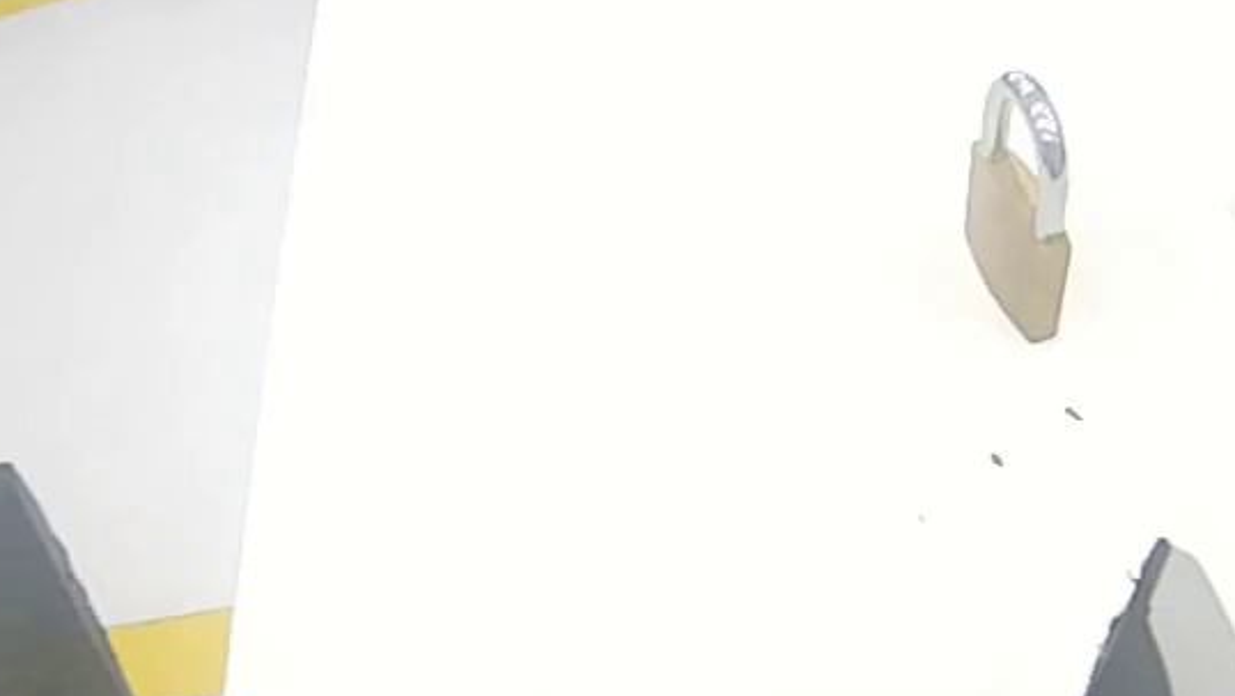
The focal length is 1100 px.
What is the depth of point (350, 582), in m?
0.29
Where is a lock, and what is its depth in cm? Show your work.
Pixel: (1020, 217)
Opposite edges: (1013, 69), (1020, 334)
Size in pixels = √((1020 - 1013)² + (334 - 69)²) = 265 px
Actual size ≈ 6.7 cm
Depth = focal length × actual size / size in pixels = 1100 × 6.7 / 265 = 27.8 cm
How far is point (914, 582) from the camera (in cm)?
25.7
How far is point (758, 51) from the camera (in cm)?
36.5
